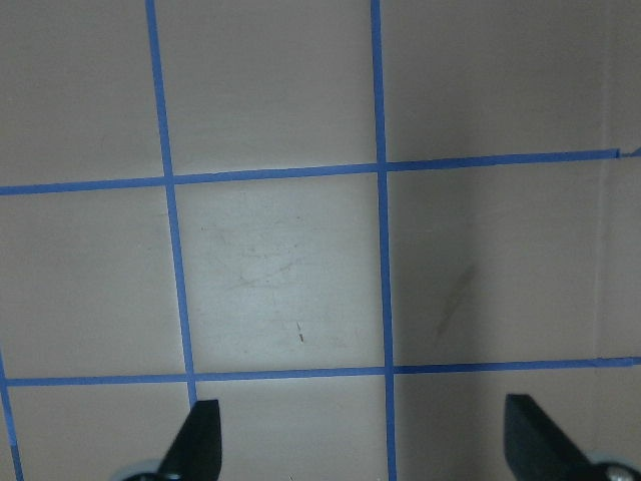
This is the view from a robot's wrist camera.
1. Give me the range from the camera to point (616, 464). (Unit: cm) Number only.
55
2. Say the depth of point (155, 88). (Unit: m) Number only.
0.51
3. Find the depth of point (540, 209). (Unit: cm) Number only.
51
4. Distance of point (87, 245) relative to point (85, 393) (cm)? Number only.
19
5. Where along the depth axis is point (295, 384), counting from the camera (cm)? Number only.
56
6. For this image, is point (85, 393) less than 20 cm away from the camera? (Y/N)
N
